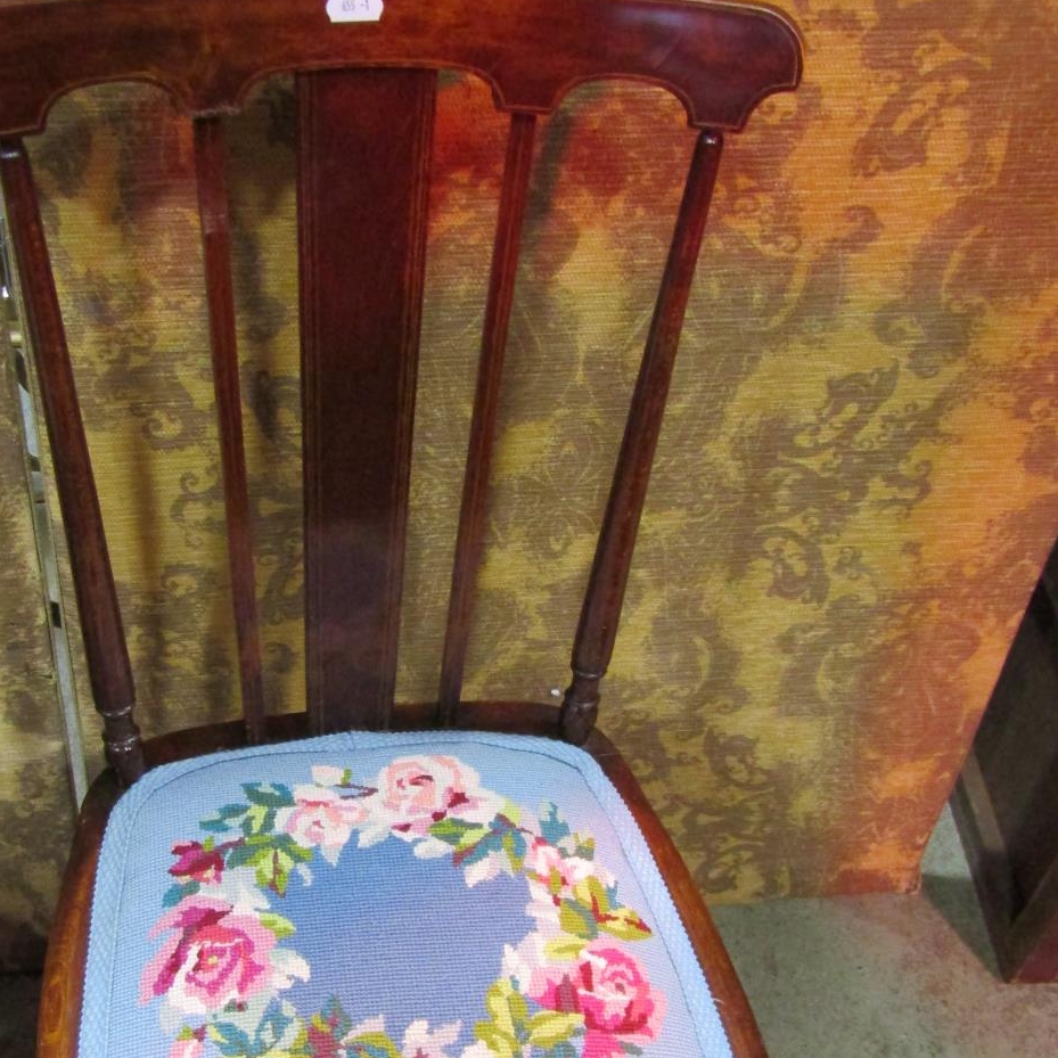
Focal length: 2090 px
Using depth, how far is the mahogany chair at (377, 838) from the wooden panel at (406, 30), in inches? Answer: 17.0
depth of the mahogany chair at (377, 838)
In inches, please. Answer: 46.4
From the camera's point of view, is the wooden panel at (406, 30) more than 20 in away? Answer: yep
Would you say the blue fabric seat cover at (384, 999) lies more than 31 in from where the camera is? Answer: yep
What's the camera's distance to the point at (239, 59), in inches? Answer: 40.3
